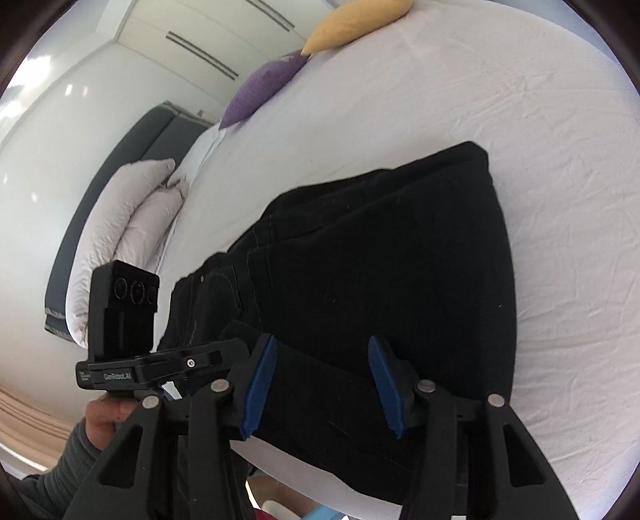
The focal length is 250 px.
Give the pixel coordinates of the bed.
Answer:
(500,99)

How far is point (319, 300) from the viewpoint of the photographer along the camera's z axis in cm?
19.5

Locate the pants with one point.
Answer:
[380, 260]

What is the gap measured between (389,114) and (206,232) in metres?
0.496

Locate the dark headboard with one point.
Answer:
(80, 224)

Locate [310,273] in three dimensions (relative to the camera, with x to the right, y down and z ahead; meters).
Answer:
(-0.010, -0.003, 0.208)

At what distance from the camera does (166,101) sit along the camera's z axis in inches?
55.44

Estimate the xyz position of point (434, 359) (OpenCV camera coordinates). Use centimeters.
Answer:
(6.3, 4.6, 12.3)

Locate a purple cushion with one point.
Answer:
(264, 88)

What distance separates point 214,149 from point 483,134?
137.5cm

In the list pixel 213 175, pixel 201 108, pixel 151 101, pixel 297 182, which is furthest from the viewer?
pixel 201 108

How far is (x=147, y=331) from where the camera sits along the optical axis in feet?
0.630

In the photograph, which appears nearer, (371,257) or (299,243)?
(371,257)

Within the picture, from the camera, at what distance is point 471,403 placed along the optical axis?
7.2 centimetres

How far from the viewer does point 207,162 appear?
3.474 feet

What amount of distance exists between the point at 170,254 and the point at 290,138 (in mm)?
638

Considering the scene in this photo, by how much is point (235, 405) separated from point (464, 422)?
0.270 feet

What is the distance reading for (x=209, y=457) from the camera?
4.8cm

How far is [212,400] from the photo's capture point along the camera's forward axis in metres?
0.072

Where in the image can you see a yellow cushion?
[356, 24]

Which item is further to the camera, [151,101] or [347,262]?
[151,101]

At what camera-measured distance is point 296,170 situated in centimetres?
37.8
